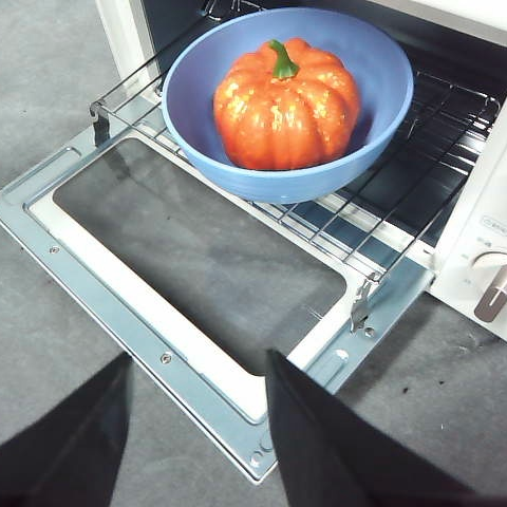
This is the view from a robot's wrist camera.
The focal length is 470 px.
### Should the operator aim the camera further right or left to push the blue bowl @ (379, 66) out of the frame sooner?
Left.

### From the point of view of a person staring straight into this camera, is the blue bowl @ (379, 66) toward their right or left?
Left.

